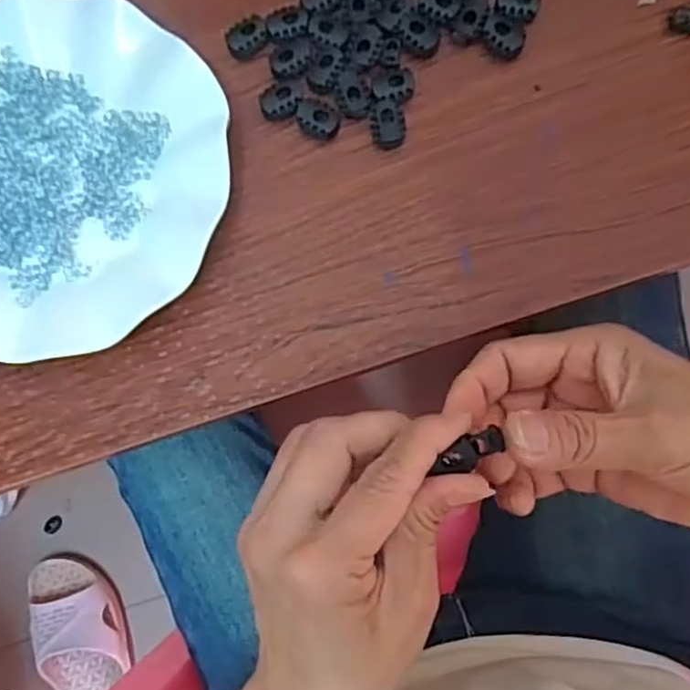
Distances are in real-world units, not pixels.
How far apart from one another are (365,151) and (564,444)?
0.634 ft

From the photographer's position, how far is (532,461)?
0.237 meters

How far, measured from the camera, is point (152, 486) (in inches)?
16.10

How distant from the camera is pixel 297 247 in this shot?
0.360 meters

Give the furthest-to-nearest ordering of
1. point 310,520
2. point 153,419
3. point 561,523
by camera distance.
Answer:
point 561,523, point 153,419, point 310,520

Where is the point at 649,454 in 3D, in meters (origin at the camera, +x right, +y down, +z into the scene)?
(0.105, 0.039, 0.238)

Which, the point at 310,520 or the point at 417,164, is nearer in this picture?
the point at 310,520

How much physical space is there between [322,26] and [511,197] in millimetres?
130

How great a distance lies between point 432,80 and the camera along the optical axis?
0.371 m

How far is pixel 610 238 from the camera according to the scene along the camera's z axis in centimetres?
34.8

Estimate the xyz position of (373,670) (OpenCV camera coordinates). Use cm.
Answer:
(1.0, 11.4, 22.9)

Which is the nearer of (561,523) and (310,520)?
(310,520)

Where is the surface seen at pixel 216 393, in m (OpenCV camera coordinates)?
(-0.065, 0.025, 0.344)

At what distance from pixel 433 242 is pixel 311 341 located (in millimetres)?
79

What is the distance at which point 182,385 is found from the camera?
345mm

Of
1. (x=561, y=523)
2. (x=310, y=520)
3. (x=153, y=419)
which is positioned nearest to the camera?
(x=310, y=520)

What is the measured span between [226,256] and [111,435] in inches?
4.26

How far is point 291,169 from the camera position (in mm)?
364

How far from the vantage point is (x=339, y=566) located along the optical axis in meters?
0.218

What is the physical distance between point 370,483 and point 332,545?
2.6 centimetres

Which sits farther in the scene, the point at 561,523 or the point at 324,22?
the point at 561,523

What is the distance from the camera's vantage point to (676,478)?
0.800 ft

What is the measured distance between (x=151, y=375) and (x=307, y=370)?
8.0 centimetres
